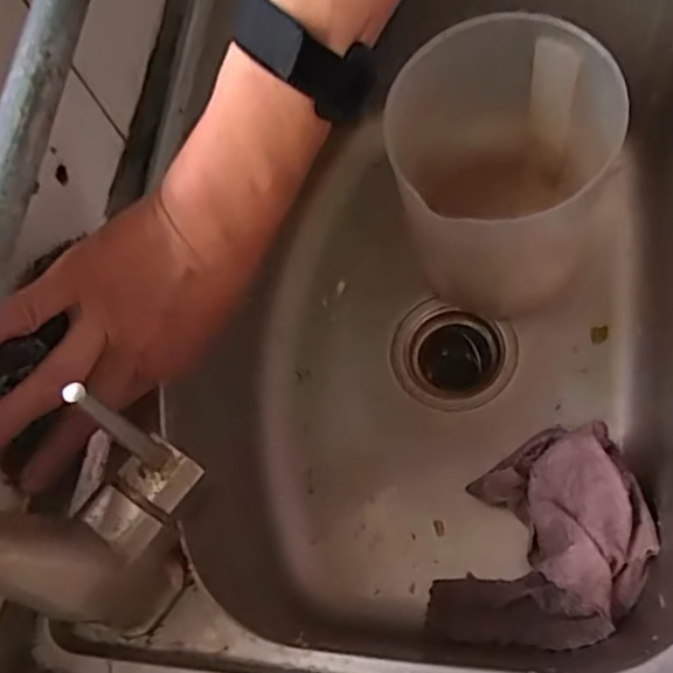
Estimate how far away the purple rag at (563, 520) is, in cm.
51.4
